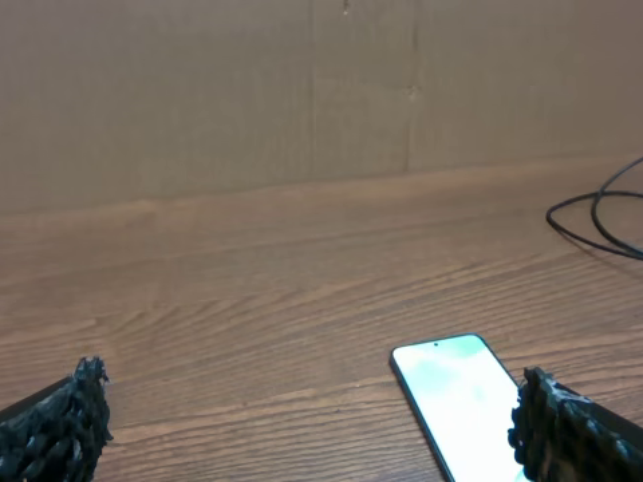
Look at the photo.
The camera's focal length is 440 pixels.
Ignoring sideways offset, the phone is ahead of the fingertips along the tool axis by 15.1 cm.
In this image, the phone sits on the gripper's right.
